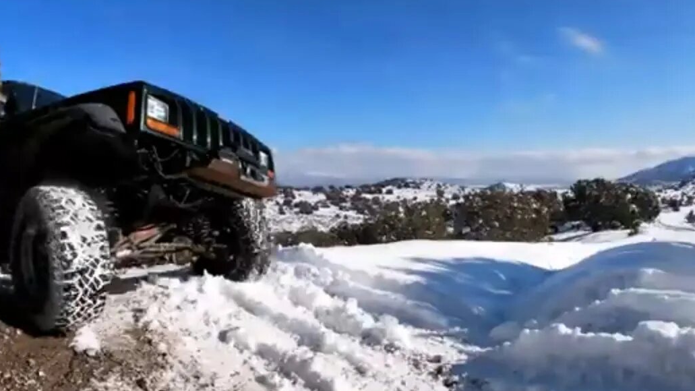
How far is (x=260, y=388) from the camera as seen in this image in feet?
12.1

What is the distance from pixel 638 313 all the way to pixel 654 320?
223 millimetres

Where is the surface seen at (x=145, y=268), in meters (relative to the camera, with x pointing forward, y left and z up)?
(7.23, 2.21, -0.80)

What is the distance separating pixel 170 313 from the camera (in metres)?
4.72

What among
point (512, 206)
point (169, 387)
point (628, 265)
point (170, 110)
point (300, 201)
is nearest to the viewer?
point (169, 387)

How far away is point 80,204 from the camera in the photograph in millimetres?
3969

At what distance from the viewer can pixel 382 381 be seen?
401 cm

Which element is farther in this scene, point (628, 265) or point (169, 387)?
point (628, 265)

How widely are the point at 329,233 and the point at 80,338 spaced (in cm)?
1355

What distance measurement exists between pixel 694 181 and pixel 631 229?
51041mm

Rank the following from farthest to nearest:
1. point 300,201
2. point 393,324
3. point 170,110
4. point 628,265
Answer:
1. point 300,201
2. point 628,265
3. point 393,324
4. point 170,110

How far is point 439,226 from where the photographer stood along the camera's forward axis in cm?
1696

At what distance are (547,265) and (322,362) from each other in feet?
18.8

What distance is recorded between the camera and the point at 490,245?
10005 millimetres

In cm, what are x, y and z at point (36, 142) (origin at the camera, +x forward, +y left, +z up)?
(449, 213, 36)

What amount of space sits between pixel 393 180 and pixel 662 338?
52169mm

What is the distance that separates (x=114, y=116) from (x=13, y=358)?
4.81 ft

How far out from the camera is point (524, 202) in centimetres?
1924

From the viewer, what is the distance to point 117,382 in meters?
3.51

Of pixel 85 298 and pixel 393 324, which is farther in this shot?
pixel 393 324

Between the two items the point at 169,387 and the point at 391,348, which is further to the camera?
the point at 391,348

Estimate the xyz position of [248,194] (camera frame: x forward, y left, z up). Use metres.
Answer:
(5.11, 0.76, 0.01)

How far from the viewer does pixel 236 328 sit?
456 centimetres
